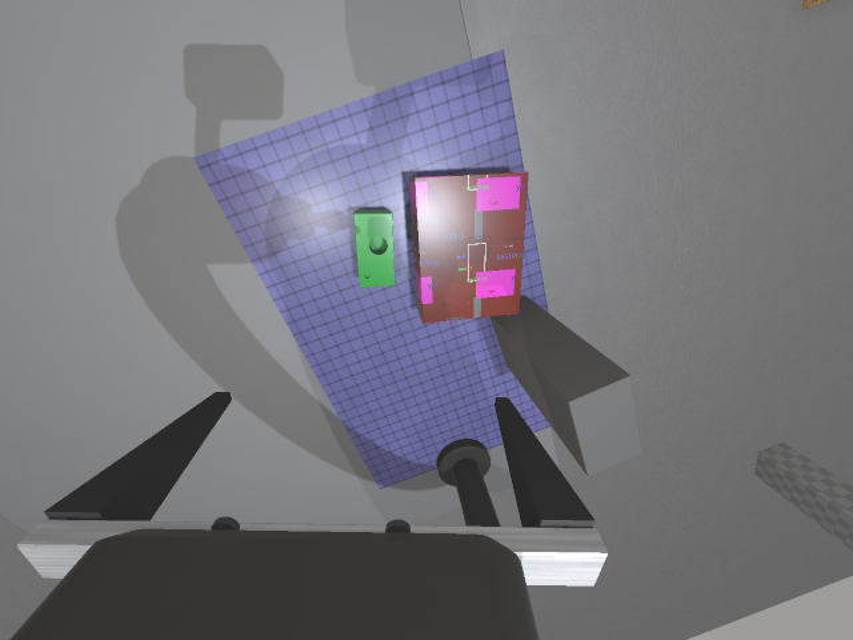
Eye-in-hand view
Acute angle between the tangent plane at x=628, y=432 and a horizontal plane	0 deg
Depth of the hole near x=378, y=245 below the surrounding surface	1.0 inches
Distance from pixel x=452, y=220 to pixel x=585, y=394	8.5 inches
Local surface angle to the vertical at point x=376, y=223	90 deg
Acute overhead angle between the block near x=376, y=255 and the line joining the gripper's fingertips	88 deg
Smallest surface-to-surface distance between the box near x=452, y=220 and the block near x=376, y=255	1.0 inches
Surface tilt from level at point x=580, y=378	90 deg
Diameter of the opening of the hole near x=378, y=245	0.8 inches
